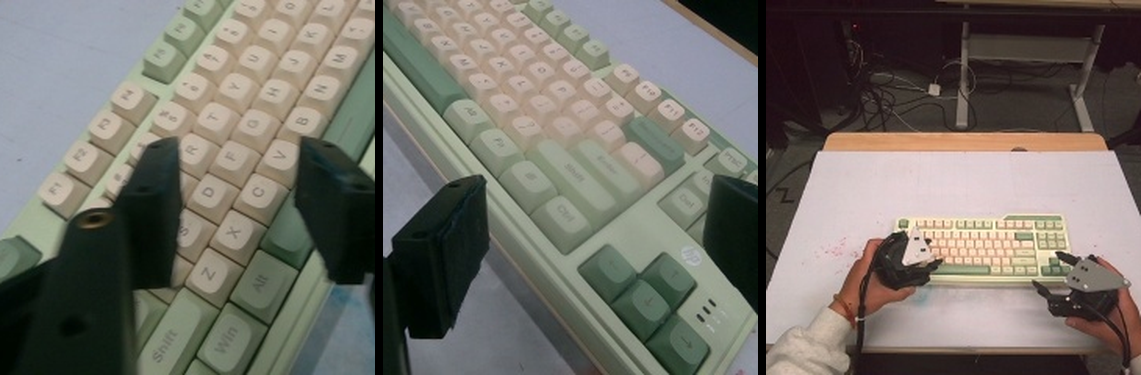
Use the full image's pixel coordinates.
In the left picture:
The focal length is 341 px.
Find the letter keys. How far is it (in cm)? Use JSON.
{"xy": [235, 156], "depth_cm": 14.7}
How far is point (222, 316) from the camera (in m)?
0.125
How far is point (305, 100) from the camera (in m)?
0.153
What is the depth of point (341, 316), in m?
0.139
